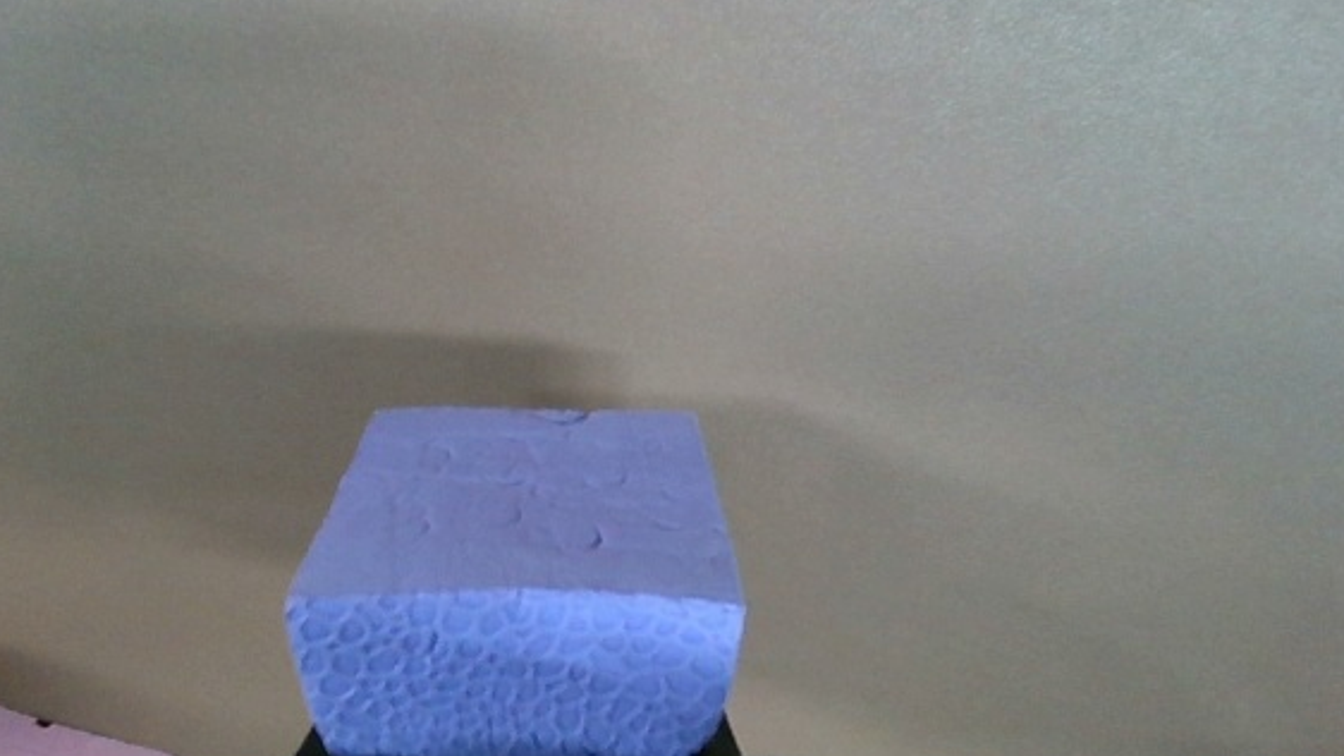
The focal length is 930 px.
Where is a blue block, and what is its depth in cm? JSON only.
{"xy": [517, 599], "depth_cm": 11.4}
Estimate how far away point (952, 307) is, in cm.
20.8
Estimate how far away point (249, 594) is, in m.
0.248
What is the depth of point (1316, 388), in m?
0.210
